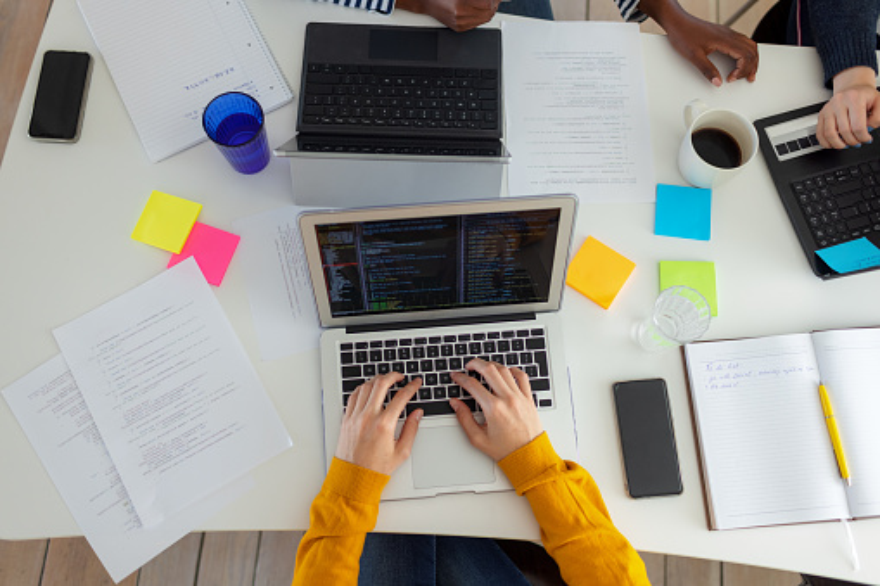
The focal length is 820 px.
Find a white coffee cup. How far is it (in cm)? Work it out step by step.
Position in the image: (714, 144)
Edges: (695, 185), (730, 111)
Apparent size = √((730 - 695)² + (185 - 111)²) = 82 px
Real size ≈ 11.0 cm
Distance from the camera = focal length · real size / apparent size = 820 · 11.0 / 82 = 110.0 cm
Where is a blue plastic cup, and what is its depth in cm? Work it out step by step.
Position in the image: (237, 130)
Edges: (220, 95), (258, 170)
Apparent size = √((258 - 220)² + (170 - 95)²) = 84 px
Real size ≈ 11.3 cm
Distance from the camera = focal length · real size / apparent size = 820 · 11.3 / 84 = 110.3 cm
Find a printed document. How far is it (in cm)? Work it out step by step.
Position in the image: (172, 393)
Edges: (130, 293), (213, 490)
Apparent size = √((213 - 130)² + (490 - 293)²) = 214 px
Real size ≈ 27.0 cm
Distance from the camera = focal length · real size / apparent size = 820 · 27.0 / 214 = 103.5 cm
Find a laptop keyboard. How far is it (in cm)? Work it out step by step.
Position in the image: (443, 363)
Edges: (343, 369), (547, 360)
Apparent size = √((547 - 343)² + (369 - 360)²) = 204 px
Real size ≈ 26.0 cm
Distance from the camera = focal length · real size / apparent size = 820 · 26.0 / 204 = 104.5 cm
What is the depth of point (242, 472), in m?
1.01
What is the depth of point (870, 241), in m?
1.08
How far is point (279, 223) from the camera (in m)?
1.10
